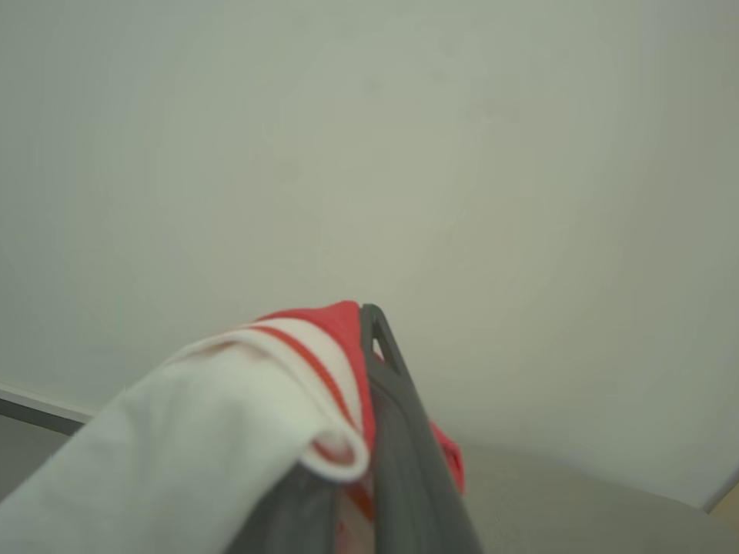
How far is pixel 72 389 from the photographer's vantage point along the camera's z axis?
2.159ft

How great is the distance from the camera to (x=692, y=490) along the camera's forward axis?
697 millimetres

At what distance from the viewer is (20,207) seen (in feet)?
1.866

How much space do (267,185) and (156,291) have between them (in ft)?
0.841

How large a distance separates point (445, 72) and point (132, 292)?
1.923ft

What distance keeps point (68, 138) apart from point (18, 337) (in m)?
0.357

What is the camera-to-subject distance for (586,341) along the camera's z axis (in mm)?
659

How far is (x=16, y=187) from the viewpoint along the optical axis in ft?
1.840

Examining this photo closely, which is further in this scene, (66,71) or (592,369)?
(592,369)

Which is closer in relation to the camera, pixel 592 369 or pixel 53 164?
pixel 53 164

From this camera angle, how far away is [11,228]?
576mm

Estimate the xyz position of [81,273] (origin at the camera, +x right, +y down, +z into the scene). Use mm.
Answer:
(-466, -6, 602)

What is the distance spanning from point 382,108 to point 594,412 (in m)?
0.678

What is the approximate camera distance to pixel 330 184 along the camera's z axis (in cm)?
58.1

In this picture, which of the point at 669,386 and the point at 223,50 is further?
the point at 669,386

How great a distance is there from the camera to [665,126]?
0.541 meters

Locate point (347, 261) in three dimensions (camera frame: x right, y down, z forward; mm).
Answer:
(-35, -25, 617)

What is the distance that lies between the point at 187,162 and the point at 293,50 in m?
0.219

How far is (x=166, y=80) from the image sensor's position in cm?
53.3

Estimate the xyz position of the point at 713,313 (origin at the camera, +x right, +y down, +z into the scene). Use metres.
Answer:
(0.621, 0.065, 0.648)

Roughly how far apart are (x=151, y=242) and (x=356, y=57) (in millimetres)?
412
